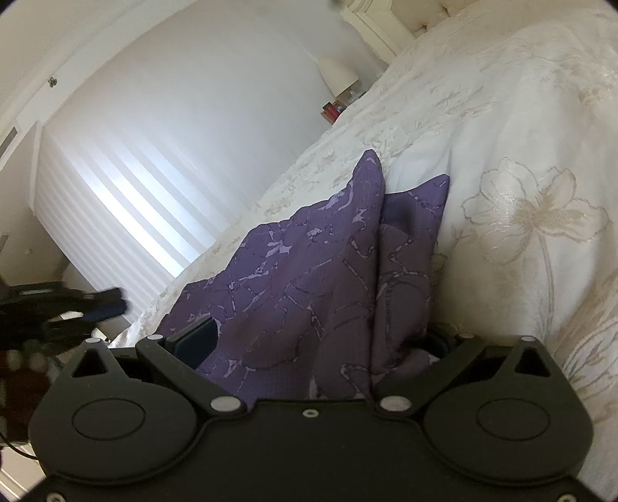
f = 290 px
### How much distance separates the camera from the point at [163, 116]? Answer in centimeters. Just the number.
134

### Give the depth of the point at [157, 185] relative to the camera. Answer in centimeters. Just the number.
140

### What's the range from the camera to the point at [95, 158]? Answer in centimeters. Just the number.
123

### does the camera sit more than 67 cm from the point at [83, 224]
Yes.

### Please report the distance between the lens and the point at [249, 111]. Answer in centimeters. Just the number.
151

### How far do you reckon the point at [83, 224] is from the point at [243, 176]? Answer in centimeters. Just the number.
110

